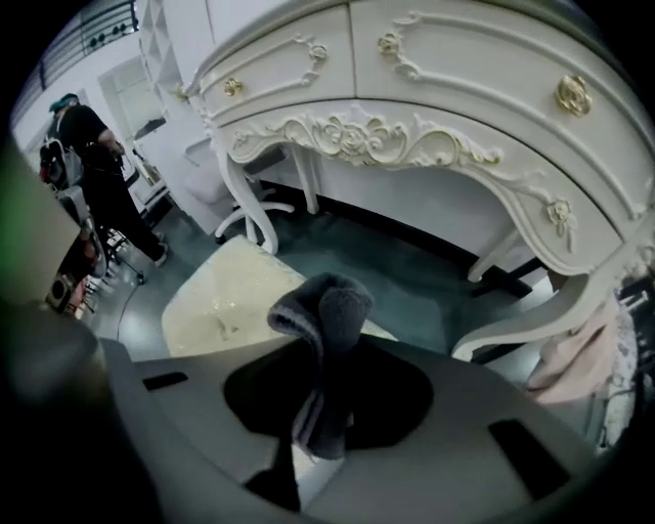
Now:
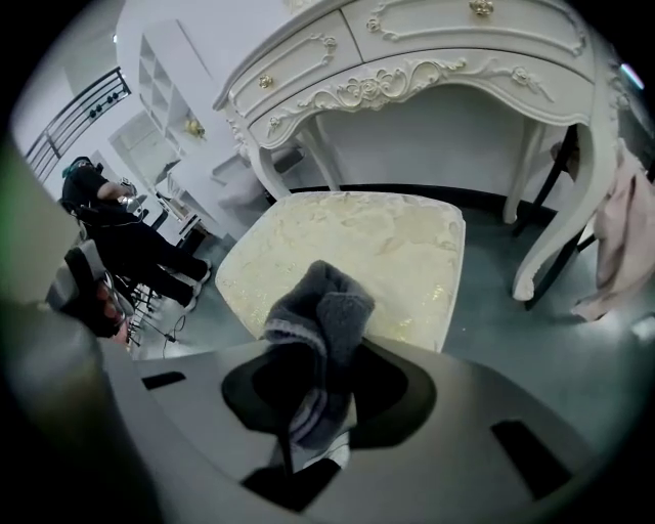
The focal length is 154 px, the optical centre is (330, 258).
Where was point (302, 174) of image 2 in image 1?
[282, 172]
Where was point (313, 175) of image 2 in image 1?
[293, 176]
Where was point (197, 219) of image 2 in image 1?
[165, 191]
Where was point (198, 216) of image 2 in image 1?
[167, 188]
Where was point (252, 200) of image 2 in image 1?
[217, 199]
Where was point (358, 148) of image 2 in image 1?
[344, 166]
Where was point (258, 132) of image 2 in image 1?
[225, 138]
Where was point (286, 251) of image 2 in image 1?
[215, 337]
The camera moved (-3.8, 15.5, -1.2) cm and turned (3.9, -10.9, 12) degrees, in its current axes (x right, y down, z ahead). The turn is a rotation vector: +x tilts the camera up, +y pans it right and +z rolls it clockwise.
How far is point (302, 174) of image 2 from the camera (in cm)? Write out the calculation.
In image 1: (282, 172)
Lens distortion: too large to triangulate
Depth by eye ≈ 101.7 cm
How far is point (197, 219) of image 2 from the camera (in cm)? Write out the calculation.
In image 1: (165, 191)
Lens distortion: too large to triangulate
Depth by eye ≈ 122.3 cm
